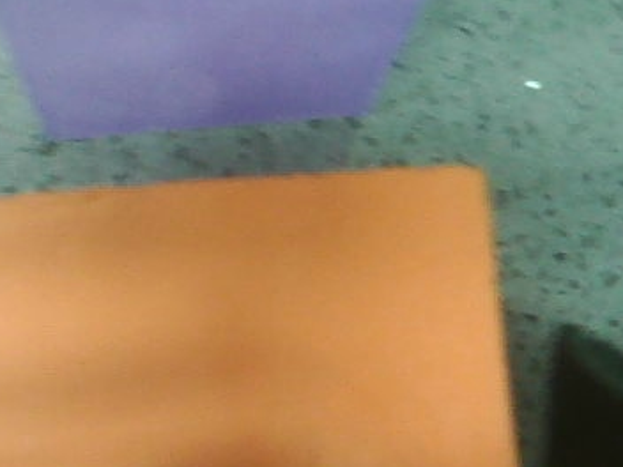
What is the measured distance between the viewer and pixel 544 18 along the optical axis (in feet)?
0.578

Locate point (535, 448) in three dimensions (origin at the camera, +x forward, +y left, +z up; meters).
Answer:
(0.152, -0.038, -0.037)

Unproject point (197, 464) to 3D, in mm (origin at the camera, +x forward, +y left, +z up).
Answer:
(88, 11, -23)

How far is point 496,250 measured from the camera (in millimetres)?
161

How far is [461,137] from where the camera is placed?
16.7 centimetres

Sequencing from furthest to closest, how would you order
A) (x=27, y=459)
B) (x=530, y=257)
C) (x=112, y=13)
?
(x=530, y=257) → (x=112, y=13) → (x=27, y=459)

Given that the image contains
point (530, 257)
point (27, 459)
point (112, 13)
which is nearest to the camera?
point (27, 459)

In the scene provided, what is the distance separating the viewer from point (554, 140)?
169mm

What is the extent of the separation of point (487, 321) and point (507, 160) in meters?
0.077

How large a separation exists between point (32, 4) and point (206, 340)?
0.053 metres

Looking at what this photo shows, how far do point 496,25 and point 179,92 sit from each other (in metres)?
0.069

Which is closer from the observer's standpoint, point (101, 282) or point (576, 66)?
point (101, 282)

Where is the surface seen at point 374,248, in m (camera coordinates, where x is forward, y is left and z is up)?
(0.096, -0.007, -0.002)

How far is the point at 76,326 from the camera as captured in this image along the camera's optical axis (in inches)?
3.53

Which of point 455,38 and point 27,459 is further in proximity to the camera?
point 455,38

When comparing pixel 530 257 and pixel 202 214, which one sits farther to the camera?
pixel 530 257

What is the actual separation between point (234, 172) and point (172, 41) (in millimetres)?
38

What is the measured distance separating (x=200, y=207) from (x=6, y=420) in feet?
0.096

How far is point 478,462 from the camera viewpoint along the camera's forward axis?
0.091 metres

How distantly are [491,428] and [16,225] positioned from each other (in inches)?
2.15

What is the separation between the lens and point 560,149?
16.9 centimetres

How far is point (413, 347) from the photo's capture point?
94mm

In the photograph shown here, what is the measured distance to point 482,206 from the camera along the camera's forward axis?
3.91 inches
